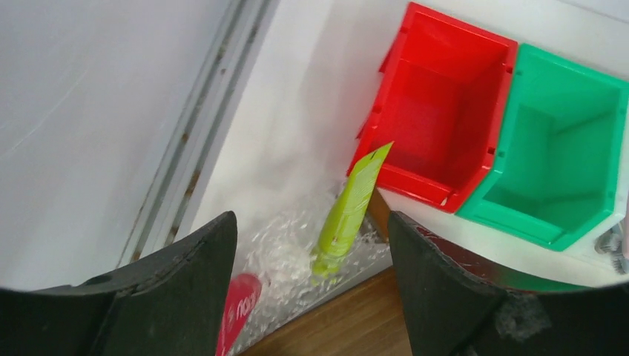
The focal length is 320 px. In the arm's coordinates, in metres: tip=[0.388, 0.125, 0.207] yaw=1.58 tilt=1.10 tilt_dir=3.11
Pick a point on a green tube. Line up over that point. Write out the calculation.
Green tube: at (346, 215)
Where the gripper would land: (300, 235)
Error right in the image ≈ 0.031 m
Error up in the image ≈ 0.011 m
Image right, in the arm's axes = (cos(yaw), sin(yaw)) = (cos(1.58), sin(1.58)) = (-0.009, 1.000)
Image up, in the arm's axes = (-sin(yaw), cos(yaw)) = (-1.000, -0.009)
Move = error right × image right + error up × image up = 0.031 × (-0.009, 1.000) + 0.011 × (-1.000, -0.009) = (-0.011, 0.031) m
New position = tip + move = (0.388, 0.125) + (-0.011, 0.031) = (0.377, 0.156) m
Distance to move = √((-0.011)² + 0.031²) = 0.033 m
Already lined up (within 0.02 m)? 0.033 ≥ 0.02, so no
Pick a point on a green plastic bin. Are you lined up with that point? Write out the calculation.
Green plastic bin: at (542, 198)
Where the gripper would land: (300, 235)
Error right in the image ≈ 0.279 m
Error up in the image ≈ 0.041 m
Image right, in the arm's axes = (cos(yaw), sin(yaw)) = (cos(1.58), sin(1.58)) = (-0.009, 1.000)
Image up, in the arm's axes = (-sin(yaw), cos(yaw)) = (-1.000, -0.009)
Move = error right × image right + error up × image up = 0.279 × (-0.009, 1.000) + 0.041 × (-1.000, -0.009) = (-0.044, 0.279) m
New position = tip + move = (0.388, 0.125) + (-0.044, 0.279) = (0.344, 0.404) m
Distance to move = √((-0.044)² + 0.279²) = 0.282 m
Lined up (within 0.02 m)? 0.282 ≥ 0.02, so no
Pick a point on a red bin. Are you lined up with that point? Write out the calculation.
Red bin: at (438, 110)
Where the gripper would land: (300, 235)
Error right in the image ≈ 0.163 m
Error up in the image ≈ 0.147 m
Image right, in the arm's axes = (cos(yaw), sin(yaw)) = (cos(1.58), sin(1.58)) = (-0.009, 1.000)
Image up, in the arm's axes = (-sin(yaw), cos(yaw)) = (-1.000, -0.009)
Move = error right × image right + error up × image up = 0.163 × (-0.009, 1.000) + 0.147 × (-1.000, -0.009) = (-0.148, 0.162) m
New position = tip + move = (0.388, 0.125) + (-0.148, 0.162) = (0.240, 0.287) m
Distance to move = √((-0.148)² + 0.162²) = 0.219 m
Lined up (within 0.02 m)? 0.219 ≥ 0.02, so no
